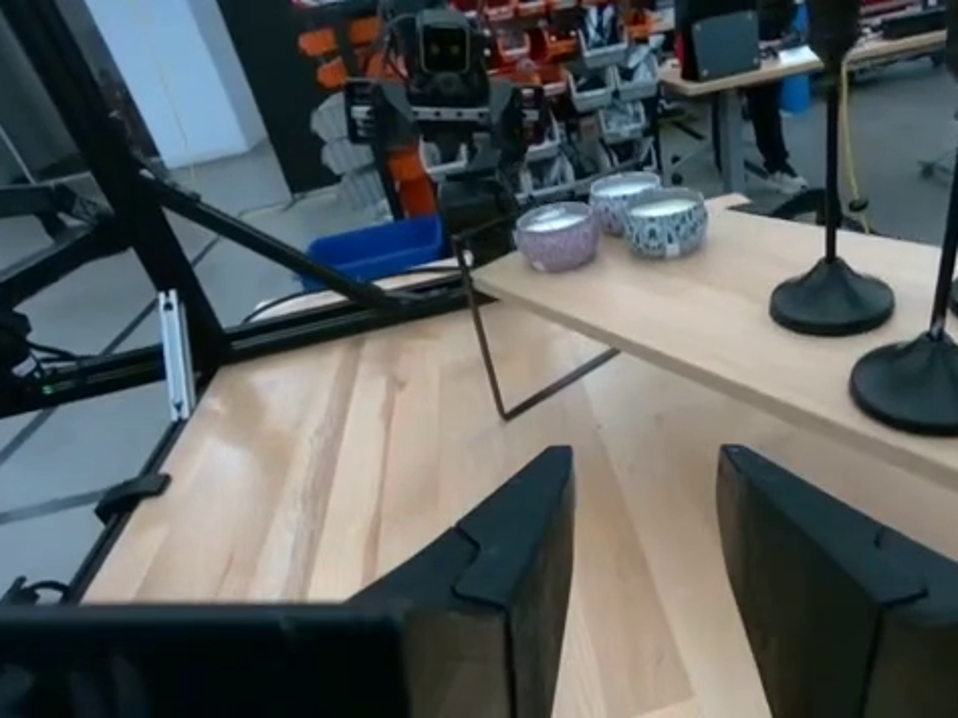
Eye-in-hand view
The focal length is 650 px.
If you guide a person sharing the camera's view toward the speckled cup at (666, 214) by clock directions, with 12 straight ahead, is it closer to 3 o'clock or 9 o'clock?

3 o'clock

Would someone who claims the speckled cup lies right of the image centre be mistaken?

no

